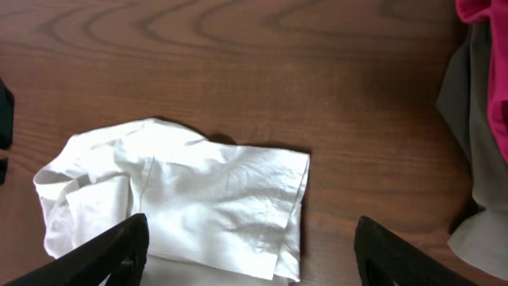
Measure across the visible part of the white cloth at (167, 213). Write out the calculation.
True size ≈ 17.9 cm
Edge pixels: (163, 268), (175, 124)
Size in pixels = √((175 - 163)² + (268 - 124)²) = 144 px
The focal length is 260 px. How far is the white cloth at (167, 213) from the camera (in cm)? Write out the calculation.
Distance from the camera = focal length × true size / size in pixels = 260 × 17.9 / 144 = 32.3 cm
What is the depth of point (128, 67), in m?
0.380
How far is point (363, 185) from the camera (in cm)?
27.0
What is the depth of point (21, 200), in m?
0.391
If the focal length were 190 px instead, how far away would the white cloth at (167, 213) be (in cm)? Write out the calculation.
Distance from the camera = focal length × true size / size in pixels = 190 × 17.9 / 144 = 23.6 cm
